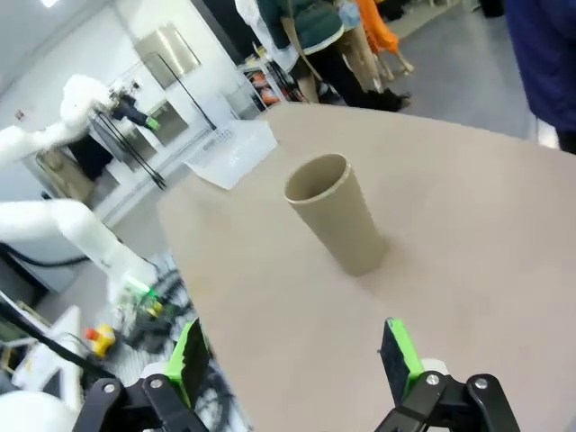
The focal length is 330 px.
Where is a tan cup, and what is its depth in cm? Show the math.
Pixel: (315, 180)
Endpoints: (306, 163), (375, 268)
Span in pixels = sqrt((375 - 306)^2 + (268 - 163)^2) = 126 px
Real span ≈ 17.0 cm
Distance from the camera = focal length * real span / span in pixels = 330 * 17.0 / 126 = 44.5 cm
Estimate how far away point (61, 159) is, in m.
3.157
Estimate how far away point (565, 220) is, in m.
0.315
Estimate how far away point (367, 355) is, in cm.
35.7
